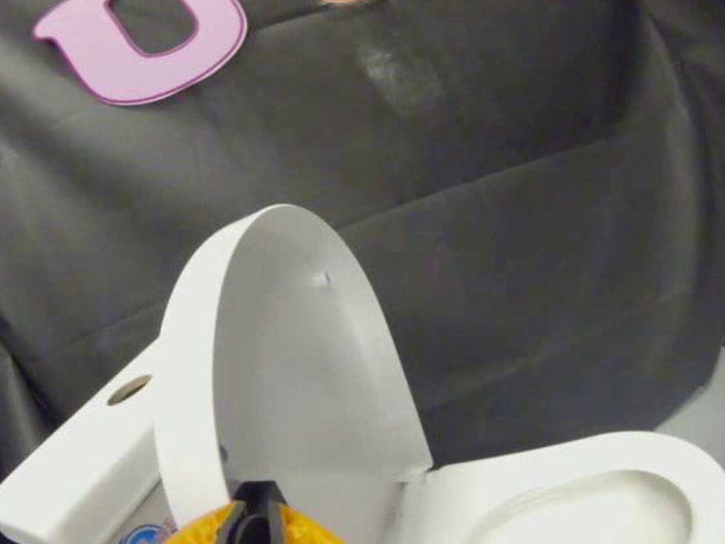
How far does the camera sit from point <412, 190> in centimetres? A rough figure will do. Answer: around 62 centimetres
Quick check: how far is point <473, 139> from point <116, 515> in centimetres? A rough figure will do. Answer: around 66 centimetres
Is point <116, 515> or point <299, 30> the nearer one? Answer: point <116, 515>
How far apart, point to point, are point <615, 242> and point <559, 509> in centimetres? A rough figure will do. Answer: around 55 centimetres
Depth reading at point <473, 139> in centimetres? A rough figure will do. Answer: around 61 centimetres
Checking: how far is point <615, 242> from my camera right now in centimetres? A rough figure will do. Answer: around 70 centimetres
